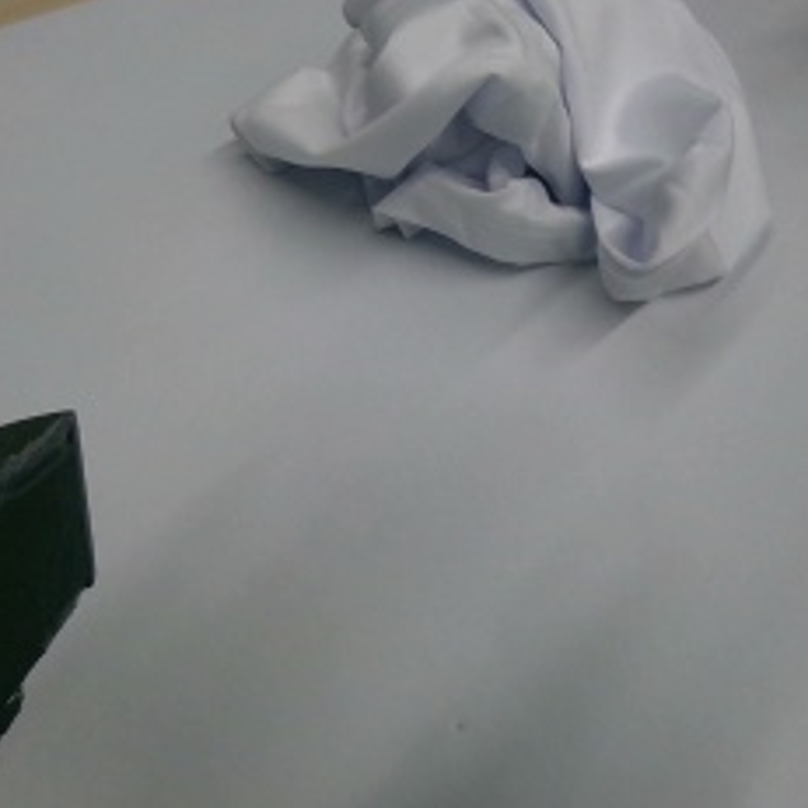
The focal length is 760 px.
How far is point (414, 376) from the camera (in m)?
0.223
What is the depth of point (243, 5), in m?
0.395
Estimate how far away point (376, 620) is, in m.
0.172
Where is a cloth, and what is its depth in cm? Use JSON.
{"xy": [536, 117], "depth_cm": 22.2}
